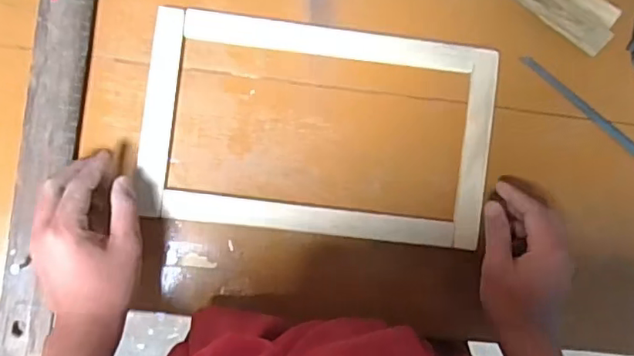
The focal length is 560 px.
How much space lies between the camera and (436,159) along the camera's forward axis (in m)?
0.580

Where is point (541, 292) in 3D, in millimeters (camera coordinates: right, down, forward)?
(201, 103, 504)

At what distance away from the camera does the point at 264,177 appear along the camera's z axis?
1.885 feet

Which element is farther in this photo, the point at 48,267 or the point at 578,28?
the point at 578,28

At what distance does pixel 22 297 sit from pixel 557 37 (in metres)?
0.596

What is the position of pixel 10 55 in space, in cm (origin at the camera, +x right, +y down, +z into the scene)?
(-30.4, -12.2, 56.2)

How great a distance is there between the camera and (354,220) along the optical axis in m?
0.577

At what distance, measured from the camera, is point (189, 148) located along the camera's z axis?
1.864 ft

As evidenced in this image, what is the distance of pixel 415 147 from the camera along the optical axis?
57.9cm

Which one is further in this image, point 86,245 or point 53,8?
point 53,8

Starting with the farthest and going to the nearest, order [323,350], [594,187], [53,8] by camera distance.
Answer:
[594,187] → [53,8] → [323,350]

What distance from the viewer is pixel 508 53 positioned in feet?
1.953

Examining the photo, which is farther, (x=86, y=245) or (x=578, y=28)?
(x=578, y=28)

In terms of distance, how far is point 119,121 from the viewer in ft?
1.851

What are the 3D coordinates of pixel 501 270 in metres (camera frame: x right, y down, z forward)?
(0.171, 0.086, 0.520)

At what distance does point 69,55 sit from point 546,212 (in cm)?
48.0

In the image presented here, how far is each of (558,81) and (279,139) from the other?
0.302 m

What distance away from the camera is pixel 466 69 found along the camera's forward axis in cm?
58.0

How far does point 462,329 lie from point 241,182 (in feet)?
0.886

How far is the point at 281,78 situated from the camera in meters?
0.573

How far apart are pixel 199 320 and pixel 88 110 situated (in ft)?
0.766

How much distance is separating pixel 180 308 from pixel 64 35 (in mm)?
289

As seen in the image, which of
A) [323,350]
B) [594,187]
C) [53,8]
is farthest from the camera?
[594,187]
